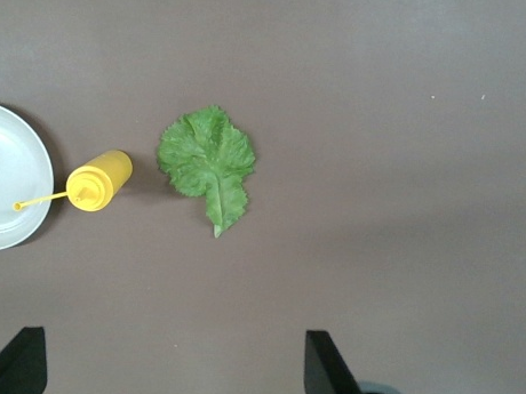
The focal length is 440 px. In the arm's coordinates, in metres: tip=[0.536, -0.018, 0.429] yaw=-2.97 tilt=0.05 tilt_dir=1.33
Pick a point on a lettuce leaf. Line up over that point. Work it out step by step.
Lettuce leaf: pixel (207, 158)
Going straight down, the gripper lands at: (203, 176)
Gap right in the image ≈ 0.006 m
Gap up in the image ≈ 0.023 m
Image right, in the arm's axes = (cos(yaw), sin(yaw)) = (cos(-2.97), sin(-2.97)) = (-0.985, -0.171)
Image up, in the arm's axes = (-sin(yaw), cos(yaw)) = (0.171, -0.985)
Move = gap right · image right + gap up · image up = 0.006 · (-0.985, -0.171) + 0.023 · (0.171, -0.985) = (-0.002, -0.024) m
Target = tip + move = (0.536, -0.018) + (-0.002, -0.024) = (0.534, -0.042) m
Distance to move = √((-0.002)² + (-0.024)²) = 0.024 m
Lined up already (within 0.02 m)? 0.024 ≥ 0.02, so no
